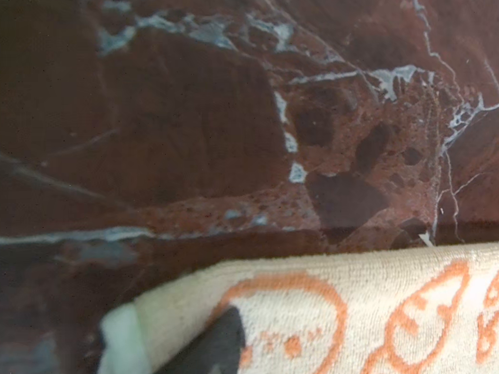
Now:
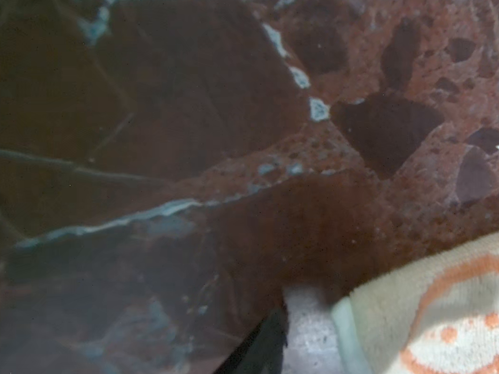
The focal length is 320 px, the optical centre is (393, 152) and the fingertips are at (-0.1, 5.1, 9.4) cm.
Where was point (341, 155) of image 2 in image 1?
[303, 216]
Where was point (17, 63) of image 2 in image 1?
[4, 42]
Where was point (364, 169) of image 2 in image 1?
[318, 232]
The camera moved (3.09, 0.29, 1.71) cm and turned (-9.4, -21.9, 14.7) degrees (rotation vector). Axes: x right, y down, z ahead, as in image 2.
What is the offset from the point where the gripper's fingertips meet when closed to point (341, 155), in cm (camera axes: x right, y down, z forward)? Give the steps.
In image 1: (303, 216)
Lens distortion: small
Corrected for the turn = (303, 216) rotated by (9.4, 21.9, -14.7) degrees = (439, 166)
Disparity in x = 439 − 341 = 98 px
Pixels from centre = 439 − 393 = 46 px
Depth = (focal length × move right − pixels from centre × move ahead) / disparity = (320 × 3.09 − 46 × 1.71) / 98 = (988.8 − 78.66) / 98 = 910.14 / 98 = 9.3 cm
Right of the camera = (x − centre x) × depth / focal length = (341 − 393) × 9.3 / 320 = -1.5 cm
Down from the camera = (y − centre y) × depth / focal length = (155 − 152) × 9.3 / 320 = 0.1 cm
Offset = (right, down, depth) − fingertips = (-1.5, 0.1, 9.3) − (-0.1, 5.1, 9.4) = (-1.4, -5.0, -0.1) cm
Between the fingers? no
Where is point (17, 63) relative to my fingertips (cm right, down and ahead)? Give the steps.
In image 1: (4, 42)
Lens distortion: small
Corrected for the turn = (4, 42) rotated by (9.4, 21.9, -14.7) degrees = (194, 88)
Disparity in x = 194 − 17 = 177 px
Pixels from centre = 194 − 393 = -199 px
Depth = (focal length × move right − pixels from centre × move ahead) / disparity = (320 × 3.09 − (-199) × 1.71) / 177 = (988.8 − (-340.29)) / 177 = 1329.09 / 177 = 7.5 cm
Right of the camera = (x − centre x) × depth / focal length = (17 − 393) × 7.5 / 320 = -8.8 cm
Down from the camera = (y − centre y) × depth / focal length = (63 − 152) × 7.5 / 320 = -2.1 cm
Offset = (right, down, depth) − fingertips = (-8.8, -2.1, 7.5) − (-0.1, 5.1, 9.4) = (-8.7, -7.2, -1.9) cm
Between the fingers? no
